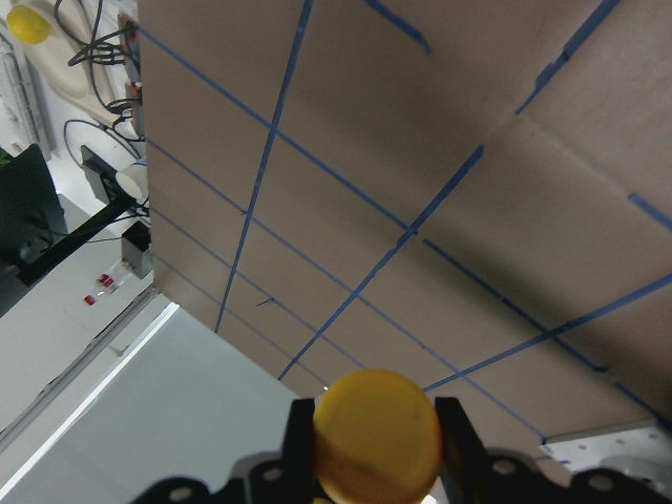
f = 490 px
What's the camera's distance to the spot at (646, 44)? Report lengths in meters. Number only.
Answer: 0.38
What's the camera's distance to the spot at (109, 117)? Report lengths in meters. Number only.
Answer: 1.01
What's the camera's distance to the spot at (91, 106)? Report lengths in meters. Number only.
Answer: 1.02
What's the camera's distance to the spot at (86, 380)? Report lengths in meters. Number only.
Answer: 2.31
